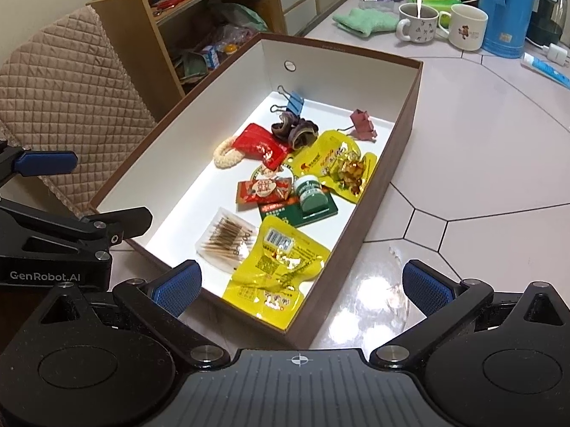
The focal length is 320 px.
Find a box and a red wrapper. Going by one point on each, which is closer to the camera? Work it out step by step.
Box: pixel (171, 177), depth ~ 38.2 cm
Red wrapper: pixel (256, 142), depth ~ 42.9 cm
Comparison: 38.2 < 42.9
Closer to the camera: box
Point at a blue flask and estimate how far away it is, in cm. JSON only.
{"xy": [506, 31], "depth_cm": 50.3}
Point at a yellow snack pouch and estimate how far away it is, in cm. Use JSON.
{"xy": [284, 257], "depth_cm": 32.1}
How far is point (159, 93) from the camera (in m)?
0.95
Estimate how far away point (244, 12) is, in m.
1.09
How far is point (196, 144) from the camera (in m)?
0.40
